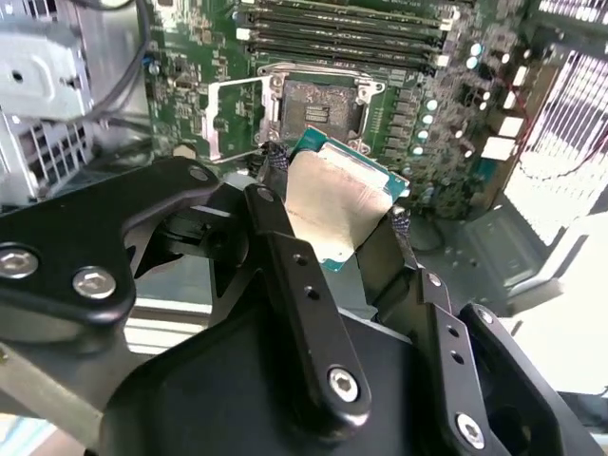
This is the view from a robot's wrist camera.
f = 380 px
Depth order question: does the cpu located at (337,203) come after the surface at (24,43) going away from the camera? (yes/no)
no
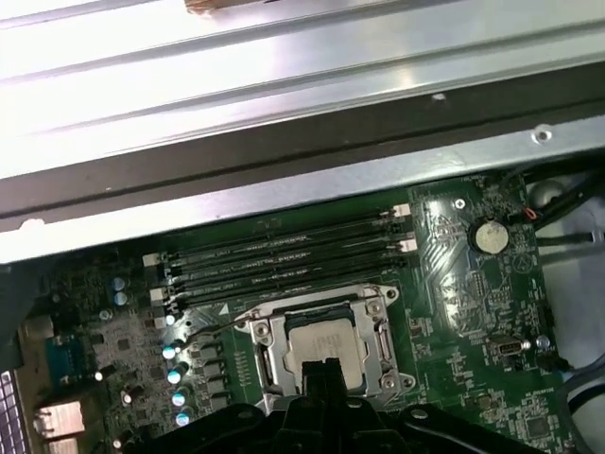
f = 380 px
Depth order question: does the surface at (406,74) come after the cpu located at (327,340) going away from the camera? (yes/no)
yes
